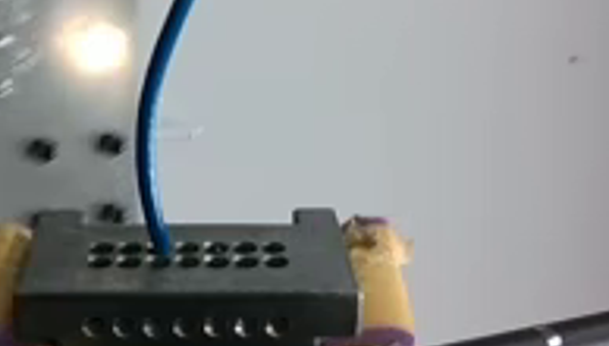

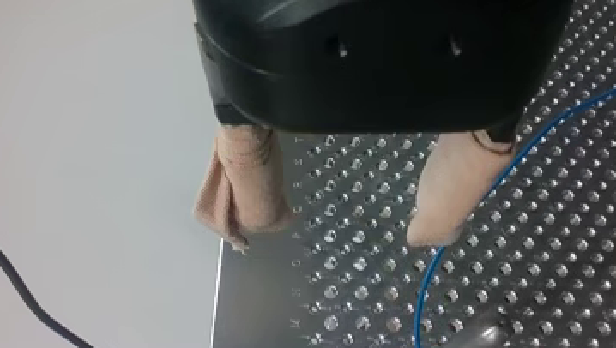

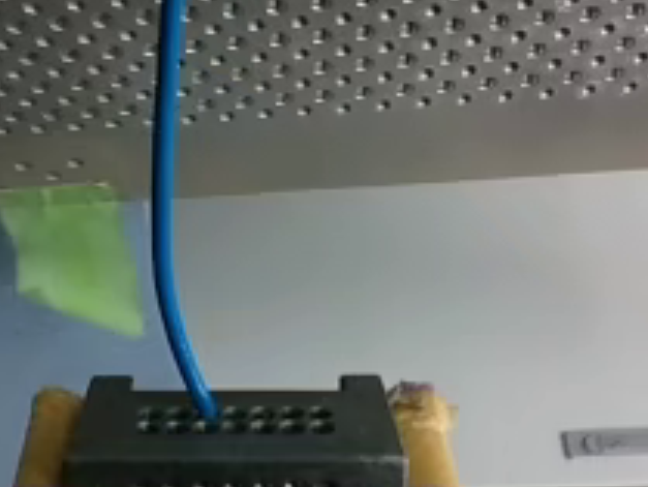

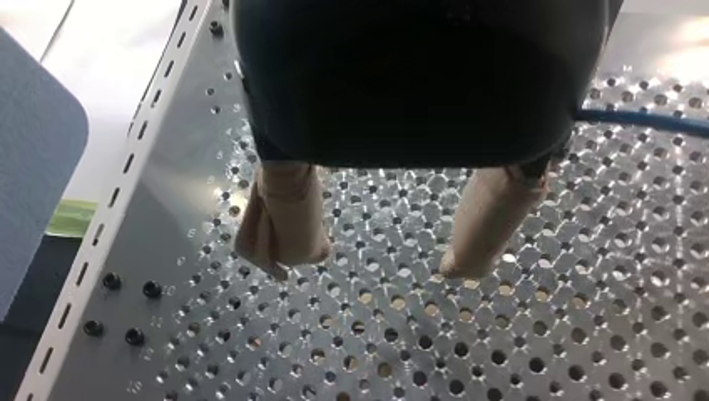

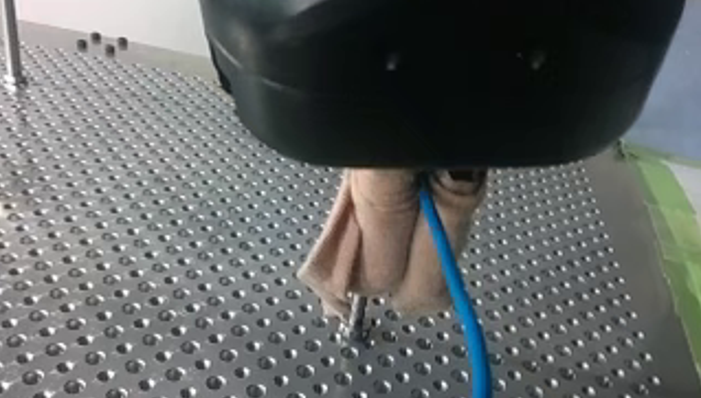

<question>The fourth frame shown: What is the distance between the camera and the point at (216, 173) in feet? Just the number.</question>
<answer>1.2</answer>
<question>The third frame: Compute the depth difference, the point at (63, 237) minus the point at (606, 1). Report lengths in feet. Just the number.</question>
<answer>0.4</answer>
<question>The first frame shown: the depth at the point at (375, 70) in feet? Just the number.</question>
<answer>4.0</answer>
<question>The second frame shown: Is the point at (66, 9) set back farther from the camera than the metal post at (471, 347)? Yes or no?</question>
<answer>yes</answer>
